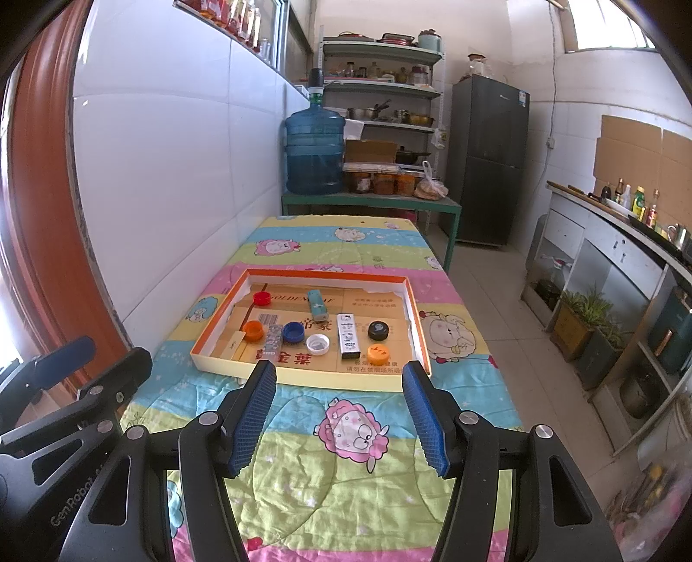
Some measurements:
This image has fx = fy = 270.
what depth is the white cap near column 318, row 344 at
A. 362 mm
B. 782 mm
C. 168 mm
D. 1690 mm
A.
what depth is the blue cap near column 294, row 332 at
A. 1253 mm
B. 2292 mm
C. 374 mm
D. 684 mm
C.
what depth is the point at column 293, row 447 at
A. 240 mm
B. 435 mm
A.
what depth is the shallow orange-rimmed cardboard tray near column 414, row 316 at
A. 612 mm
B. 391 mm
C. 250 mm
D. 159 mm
B.
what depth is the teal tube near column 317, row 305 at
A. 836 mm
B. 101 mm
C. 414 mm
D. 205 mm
C.
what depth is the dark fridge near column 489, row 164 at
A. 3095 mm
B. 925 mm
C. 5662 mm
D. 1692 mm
D.
